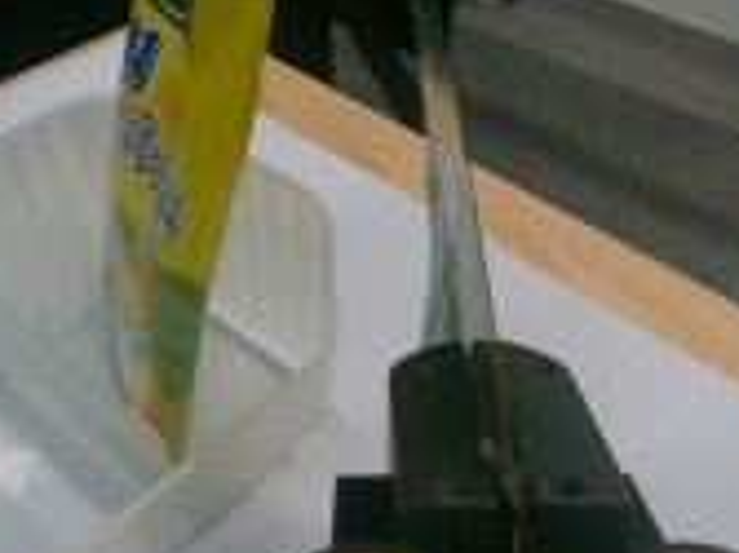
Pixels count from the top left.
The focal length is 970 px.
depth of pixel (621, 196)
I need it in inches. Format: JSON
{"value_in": 60.4}

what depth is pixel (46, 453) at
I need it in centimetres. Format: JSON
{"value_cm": 37.1}

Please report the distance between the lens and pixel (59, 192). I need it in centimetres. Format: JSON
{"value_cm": 39.8}

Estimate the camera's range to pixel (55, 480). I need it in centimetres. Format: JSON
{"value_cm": 36.3}

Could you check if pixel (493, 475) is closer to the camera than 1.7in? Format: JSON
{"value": false}

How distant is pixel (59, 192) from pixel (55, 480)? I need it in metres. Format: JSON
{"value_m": 0.117}

